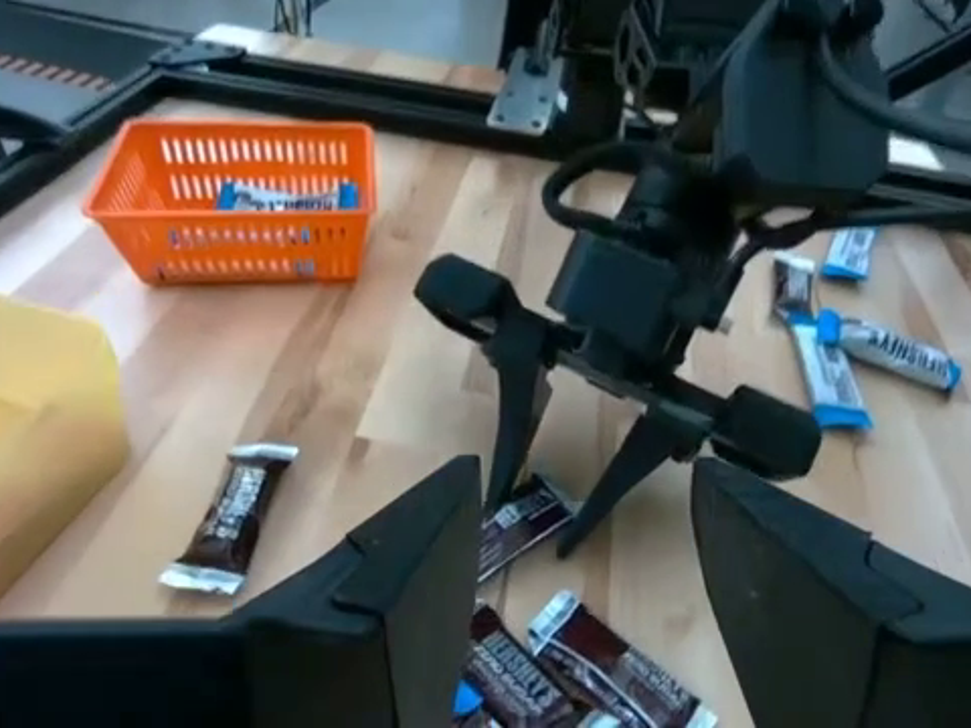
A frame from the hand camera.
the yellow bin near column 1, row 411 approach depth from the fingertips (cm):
18.7
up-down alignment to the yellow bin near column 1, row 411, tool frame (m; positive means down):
0.069
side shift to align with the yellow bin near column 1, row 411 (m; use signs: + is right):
-0.263
